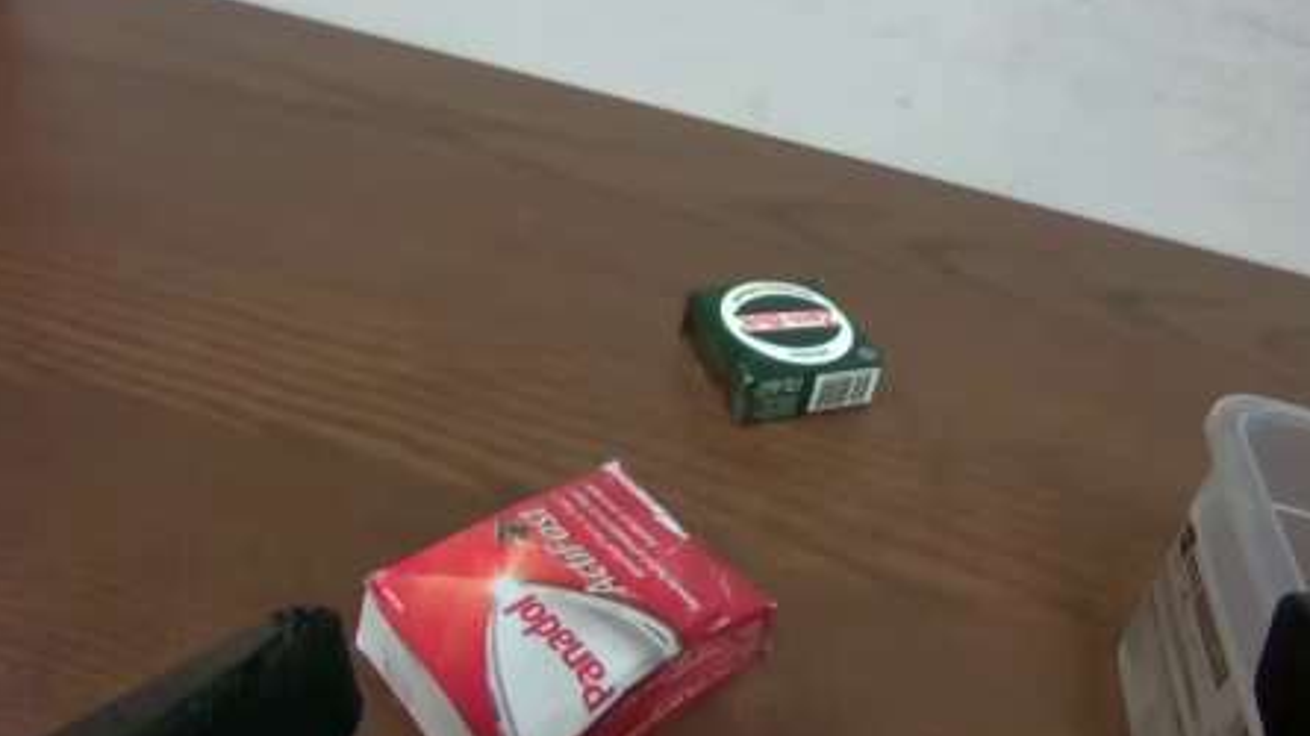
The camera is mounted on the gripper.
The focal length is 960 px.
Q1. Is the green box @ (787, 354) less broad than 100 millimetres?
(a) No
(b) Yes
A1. (b) Yes

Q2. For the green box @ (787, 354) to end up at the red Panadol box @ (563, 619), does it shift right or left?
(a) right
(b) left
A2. (b) left

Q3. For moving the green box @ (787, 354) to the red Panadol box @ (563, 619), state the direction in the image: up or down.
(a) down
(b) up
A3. (a) down

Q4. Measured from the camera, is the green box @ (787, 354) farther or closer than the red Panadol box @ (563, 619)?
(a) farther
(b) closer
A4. (a) farther

